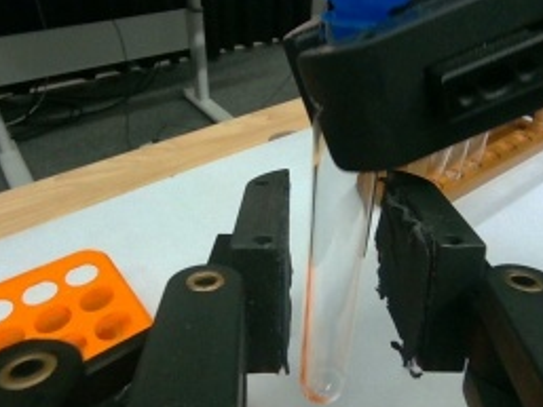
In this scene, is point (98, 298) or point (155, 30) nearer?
point (98, 298)

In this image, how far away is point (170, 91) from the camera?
2.075 m

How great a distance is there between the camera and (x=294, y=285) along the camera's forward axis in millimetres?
318

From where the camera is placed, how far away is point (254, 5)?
7.935ft

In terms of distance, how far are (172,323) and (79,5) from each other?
2.019 metres

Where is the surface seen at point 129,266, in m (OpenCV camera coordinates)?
(-0.101, 0.045, 0.336)

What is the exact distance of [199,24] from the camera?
1747 mm

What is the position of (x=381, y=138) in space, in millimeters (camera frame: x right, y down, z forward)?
(19, -11, 78)

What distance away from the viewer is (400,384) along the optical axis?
26.0 centimetres

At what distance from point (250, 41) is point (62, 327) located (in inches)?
97.28

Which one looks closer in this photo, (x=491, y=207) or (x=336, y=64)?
(x=336, y=64)

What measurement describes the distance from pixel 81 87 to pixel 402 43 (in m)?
2.250

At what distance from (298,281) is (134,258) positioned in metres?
0.122

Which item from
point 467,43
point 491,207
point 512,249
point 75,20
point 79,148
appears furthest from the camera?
point 75,20

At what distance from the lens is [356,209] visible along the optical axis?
0.087 m

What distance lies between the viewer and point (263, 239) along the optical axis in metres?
0.078

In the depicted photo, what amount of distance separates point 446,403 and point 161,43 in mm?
1769

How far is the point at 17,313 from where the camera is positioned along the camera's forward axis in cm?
24.2

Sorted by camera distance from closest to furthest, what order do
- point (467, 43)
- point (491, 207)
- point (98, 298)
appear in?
1. point (467, 43)
2. point (98, 298)
3. point (491, 207)

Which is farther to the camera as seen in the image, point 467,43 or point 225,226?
point 225,226

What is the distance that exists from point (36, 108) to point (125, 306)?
191.4 cm

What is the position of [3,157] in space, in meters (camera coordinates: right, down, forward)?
(-0.892, -0.155, 1.564)

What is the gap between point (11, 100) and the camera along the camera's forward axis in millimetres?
1942
